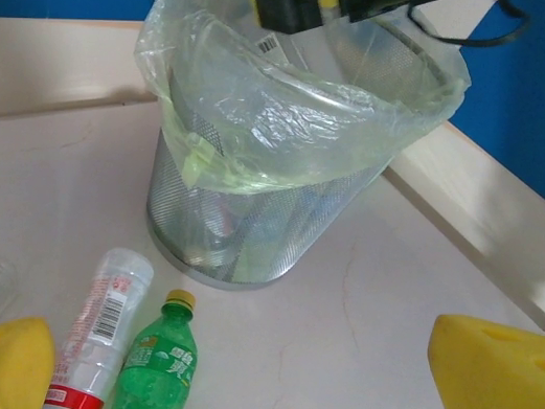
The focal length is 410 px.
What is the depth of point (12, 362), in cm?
7.8
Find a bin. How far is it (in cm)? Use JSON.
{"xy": [244, 237], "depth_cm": 40.3}
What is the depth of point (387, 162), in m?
0.332
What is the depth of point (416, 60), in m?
0.399
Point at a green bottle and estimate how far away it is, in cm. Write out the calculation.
Location: (155, 368)
Edge pixels: (126, 357), (191, 381)
Span in pixels = sqrt((191 - 126)**2 + (381 - 357)**2) = 69 px
Real span ~ 5.8 cm
Depth = focal length * real span / span in pixels = 410 * 5.8 / 69 = 34.5 cm
